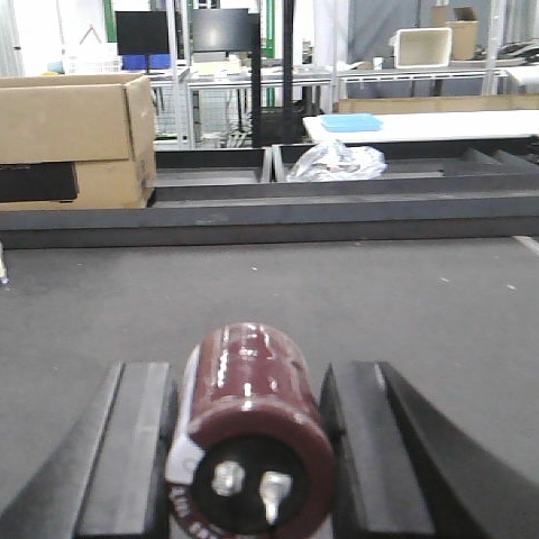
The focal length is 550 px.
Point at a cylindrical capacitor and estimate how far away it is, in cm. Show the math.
Pixel: (249, 466)
Edge pixels: (175, 431), (322, 431)
Apparent size = 322 − 175 = 147 px
Actual size ≈ 2.4 cm
Depth = focal length × actual size / apparent size = 550 × 2.4 / 147 = 9.0 cm
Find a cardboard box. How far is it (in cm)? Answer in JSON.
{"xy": [80, 118], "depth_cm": 95.8}
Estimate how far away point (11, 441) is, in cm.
56.6
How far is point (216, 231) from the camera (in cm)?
100.1
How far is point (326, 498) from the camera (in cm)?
9.0
